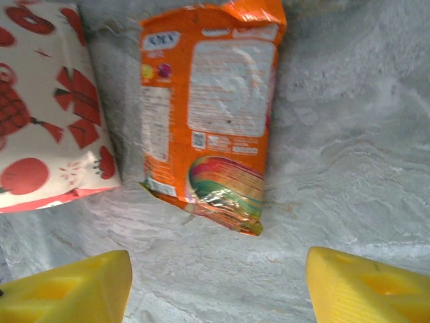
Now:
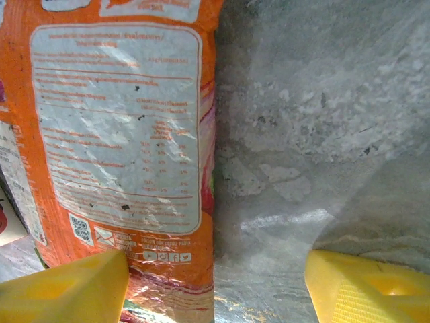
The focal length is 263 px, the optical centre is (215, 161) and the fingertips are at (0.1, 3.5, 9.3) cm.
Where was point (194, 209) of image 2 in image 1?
[262, 123]
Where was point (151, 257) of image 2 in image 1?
[237, 150]
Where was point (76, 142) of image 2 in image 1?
[210, 91]
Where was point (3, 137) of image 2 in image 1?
[159, 97]
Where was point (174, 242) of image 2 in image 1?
[250, 141]
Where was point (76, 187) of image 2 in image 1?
[203, 114]
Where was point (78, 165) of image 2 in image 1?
[208, 102]
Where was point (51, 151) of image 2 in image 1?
[193, 97]
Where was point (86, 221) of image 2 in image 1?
[204, 133]
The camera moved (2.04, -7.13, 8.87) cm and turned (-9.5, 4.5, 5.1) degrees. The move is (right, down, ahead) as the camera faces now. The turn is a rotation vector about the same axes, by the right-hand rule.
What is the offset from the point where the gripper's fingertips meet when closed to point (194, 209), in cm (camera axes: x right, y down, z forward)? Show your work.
Same point in image 1: (262, 123)
Lens distortion: small
Without the rotation = (262, 123) rotated by (9.5, -4.5, -5.1) degrees = (237, 74)
Parallax in y = 74 - 209 = -135 px
Pixels from centre = 74 - 161 = -87 px
Depth = (focal length * move down - pixels from centre * move ahead) / parallax = (263 * (-7.13) - (-87) * 8.87) / (-135) = (-1875.19 - (-771.69)) / (-135) = -1103.5 / (-135) = 8.2 cm
Right of the camera = (x - centre x) * depth / focal length = (194 - 215) * 8.2 / 263 = -0.7 cm
Down from the camera = (y - centre y) * depth / focal length = (209 - 161) * 8.2 / 263 = 1.5 cm
From the fingertips = (right, down, depth) - fingertips = (-0.7, 1.5, 8.2) - (0.1, 3.5, 9.3) = (-0.8, -2.0, -1.1) cm
Between the fingers? no
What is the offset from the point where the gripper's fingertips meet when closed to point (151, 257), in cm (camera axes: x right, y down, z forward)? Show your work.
Same point in image 1: (237, 150)
Lens distortion: small
Without the rotation = (237, 150) rotated by (9.5, -4.5, -5.1) degrees = (213, 105)
Parallax in y = 105 - 257 = -152 px
Pixels from centre = 105 - 161 = -56 px
Depth = (focal length * move down - pixels from centre * move ahead) / parallax = (263 * (-7.13) - (-56) * 8.87) / (-152) = (-1875.19 - (-496.72)) / (-152) = -1378.47 / (-152) = 9.1 cm
Right of the camera = (x - centre x) * depth / focal length = (151 - 215) * 9.1 / 263 = -2.2 cm
Down from the camera = (y - centre y) * depth / focal length = (257 - 161) * 9.1 / 263 = 3.3 cm
From the fingertips = (right, down, depth) - fingertips = (-2.2, 3.3, 9.1) - (0.1, 3.5, 9.3) = (-2.3, -0.2, -0.2) cm
Between the fingers? maybe
